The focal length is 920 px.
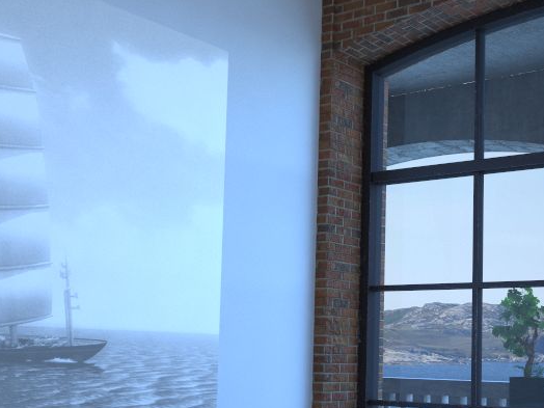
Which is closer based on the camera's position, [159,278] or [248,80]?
[159,278]

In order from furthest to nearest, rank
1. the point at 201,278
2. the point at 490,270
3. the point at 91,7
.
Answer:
the point at 490,270, the point at 201,278, the point at 91,7

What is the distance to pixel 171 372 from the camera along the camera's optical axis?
5.41m

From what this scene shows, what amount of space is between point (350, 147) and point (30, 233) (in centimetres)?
273

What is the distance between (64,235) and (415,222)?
267cm

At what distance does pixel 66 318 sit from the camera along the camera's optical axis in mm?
4908

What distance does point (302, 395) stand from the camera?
6.29 m

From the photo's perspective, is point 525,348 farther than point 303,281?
No

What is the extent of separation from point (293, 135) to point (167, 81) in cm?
116

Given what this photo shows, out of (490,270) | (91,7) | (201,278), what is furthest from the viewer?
(490,270)

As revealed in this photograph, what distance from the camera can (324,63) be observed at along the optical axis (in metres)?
6.73

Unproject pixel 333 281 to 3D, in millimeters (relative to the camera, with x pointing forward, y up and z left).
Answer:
(6489, -550, -436)

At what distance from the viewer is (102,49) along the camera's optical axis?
526 centimetres

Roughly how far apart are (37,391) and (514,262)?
3.13 metres

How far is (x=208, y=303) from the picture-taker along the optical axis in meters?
5.69

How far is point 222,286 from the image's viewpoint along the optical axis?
5797 millimetres

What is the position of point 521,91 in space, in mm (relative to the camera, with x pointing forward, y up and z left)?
(6174, 760, -1685)

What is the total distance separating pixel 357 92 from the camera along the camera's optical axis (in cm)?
689

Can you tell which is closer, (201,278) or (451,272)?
(201,278)

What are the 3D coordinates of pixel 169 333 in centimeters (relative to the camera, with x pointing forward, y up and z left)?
(543, -76, 60)

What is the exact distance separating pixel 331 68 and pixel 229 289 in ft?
6.09

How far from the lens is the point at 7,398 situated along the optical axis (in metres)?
4.60

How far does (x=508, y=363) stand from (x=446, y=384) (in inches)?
19.3
